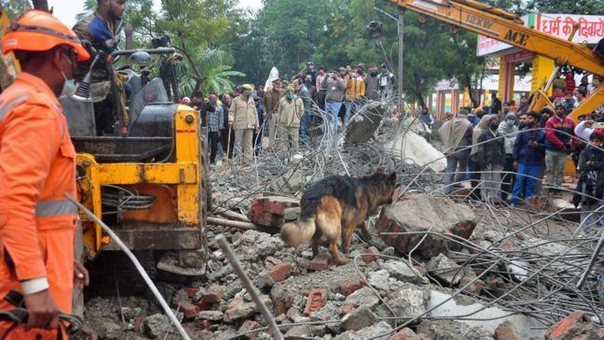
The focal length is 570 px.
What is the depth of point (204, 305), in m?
5.289
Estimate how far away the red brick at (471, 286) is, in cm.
533.6
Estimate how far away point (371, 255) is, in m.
5.783
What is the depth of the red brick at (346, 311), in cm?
457.0
